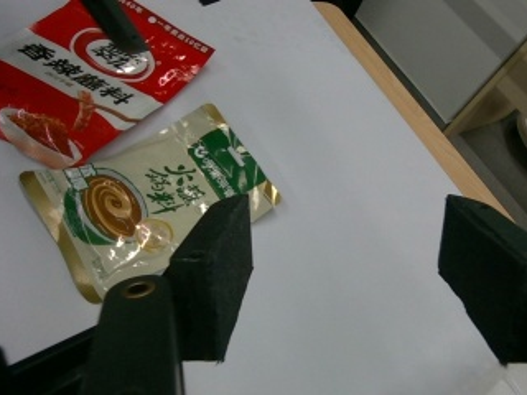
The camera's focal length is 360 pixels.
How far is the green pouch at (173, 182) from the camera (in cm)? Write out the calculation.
Physical size: about 17.3 cm
Edges: (57, 239), (245, 148)
Size in the image = sqrt((245 - 57)^2 + (239 - 148)^2) = 209 px
Depth = focal length * physical size / size in the image = 360 * 17.3 / 209 = 29.8 cm
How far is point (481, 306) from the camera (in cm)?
8.3
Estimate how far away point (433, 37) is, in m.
1.509
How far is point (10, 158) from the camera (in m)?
0.289
